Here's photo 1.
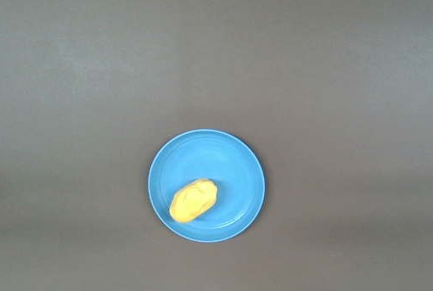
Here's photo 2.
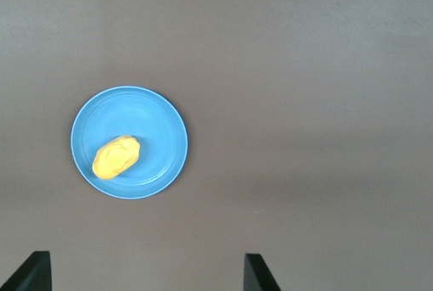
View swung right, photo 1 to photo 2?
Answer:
yes
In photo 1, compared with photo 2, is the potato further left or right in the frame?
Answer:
right
